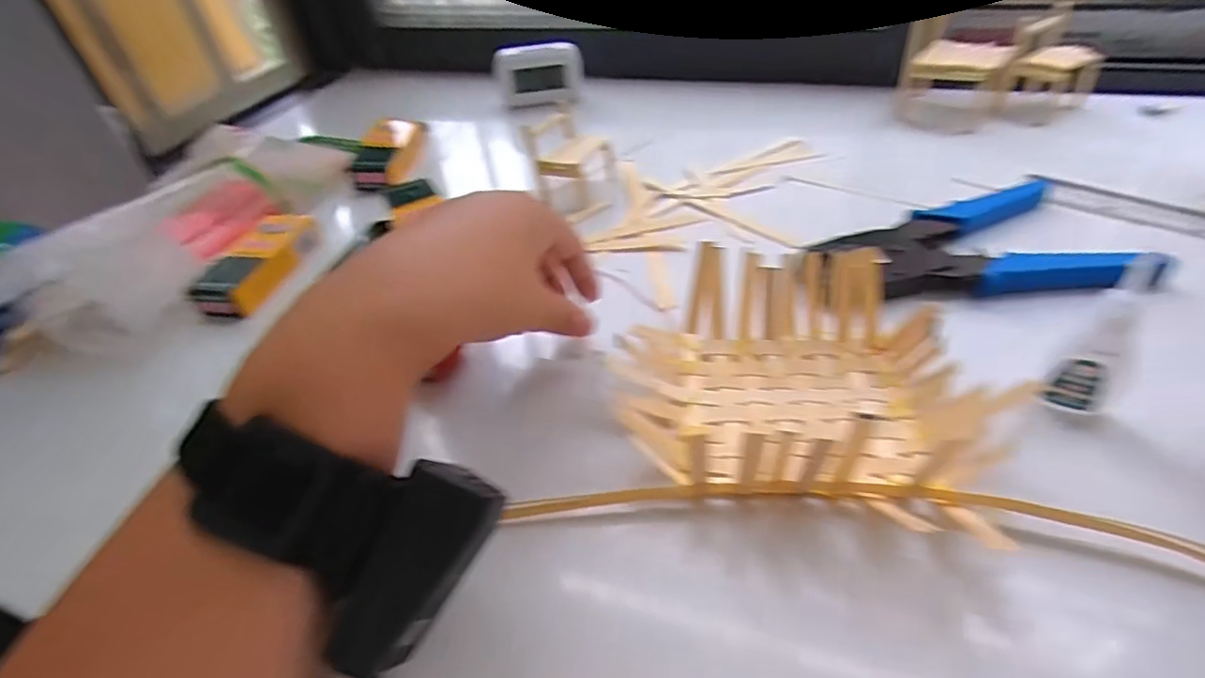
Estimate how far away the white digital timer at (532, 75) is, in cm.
60.6
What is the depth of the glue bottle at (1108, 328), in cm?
25.7
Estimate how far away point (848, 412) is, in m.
0.263
